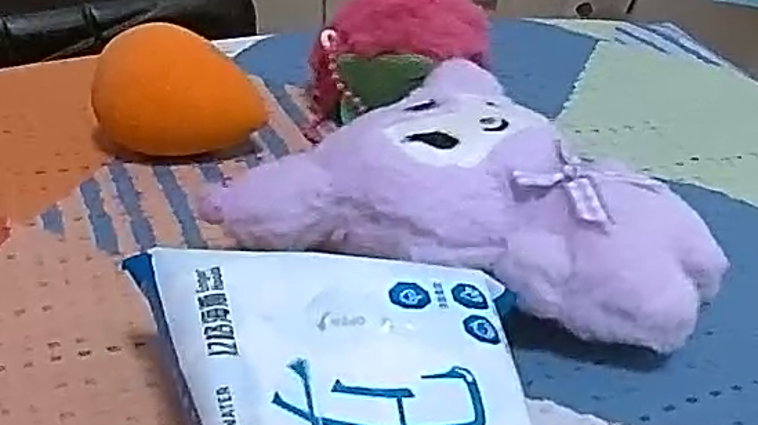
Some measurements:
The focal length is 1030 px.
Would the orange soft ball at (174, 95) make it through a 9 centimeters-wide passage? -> yes
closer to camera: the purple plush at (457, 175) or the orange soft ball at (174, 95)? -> the purple plush
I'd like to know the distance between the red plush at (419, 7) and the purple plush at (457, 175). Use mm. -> 87 millimeters
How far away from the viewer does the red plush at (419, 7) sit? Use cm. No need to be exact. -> 30 centimeters
